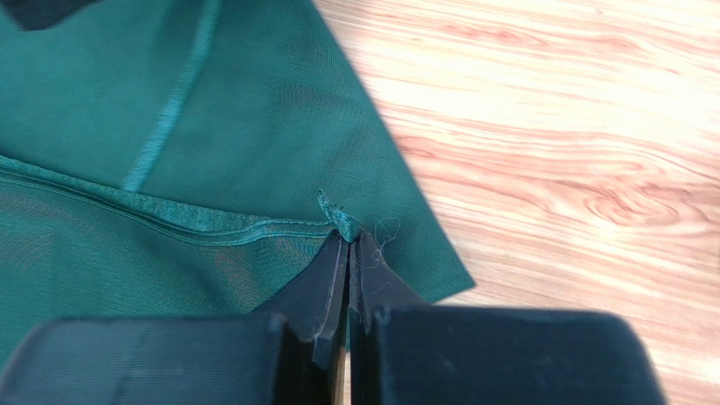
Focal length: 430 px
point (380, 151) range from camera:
216mm.
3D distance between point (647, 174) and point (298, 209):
178mm.
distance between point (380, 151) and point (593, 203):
110mm.
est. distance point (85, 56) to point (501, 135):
228mm.
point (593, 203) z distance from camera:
215mm.
